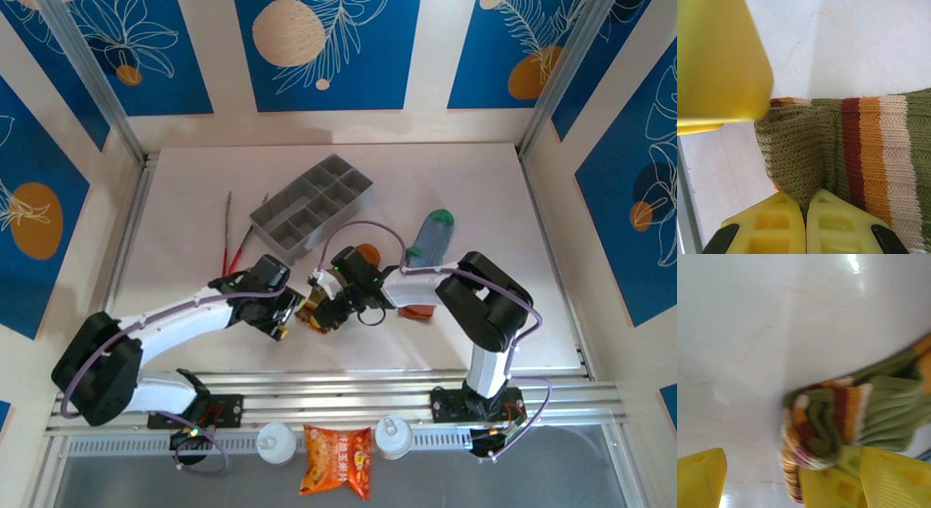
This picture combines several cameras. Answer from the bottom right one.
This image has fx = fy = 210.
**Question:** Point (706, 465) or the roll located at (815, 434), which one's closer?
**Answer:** Weighing the roll located at (815, 434) against point (706, 465) for camera distance, the nearer is point (706, 465).

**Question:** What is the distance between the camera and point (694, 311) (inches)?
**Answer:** Point (694, 311) has a depth from the camera of 2.9 in.

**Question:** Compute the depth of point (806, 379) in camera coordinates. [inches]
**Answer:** From the lens, point (806, 379) is about 4.7 in away.

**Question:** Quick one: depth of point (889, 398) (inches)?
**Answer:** The camera is separated from point (889, 398) by 5.8 in.

